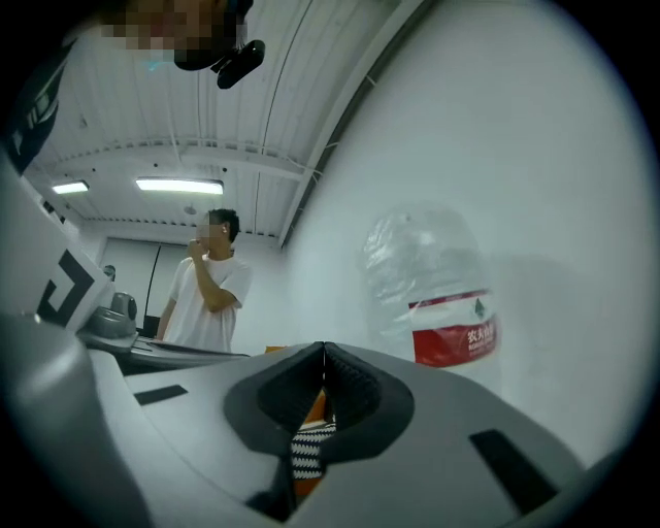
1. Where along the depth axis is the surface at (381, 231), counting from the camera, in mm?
About 296 mm from the camera.
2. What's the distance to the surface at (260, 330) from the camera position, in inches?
The depth is 93.8 in.
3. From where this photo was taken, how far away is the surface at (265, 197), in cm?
205.1 cm from the camera.
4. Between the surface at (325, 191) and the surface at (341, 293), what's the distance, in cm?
It comes to 102.5 cm.
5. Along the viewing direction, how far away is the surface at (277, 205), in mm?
It's about 2237 mm away.
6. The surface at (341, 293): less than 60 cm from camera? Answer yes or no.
No.
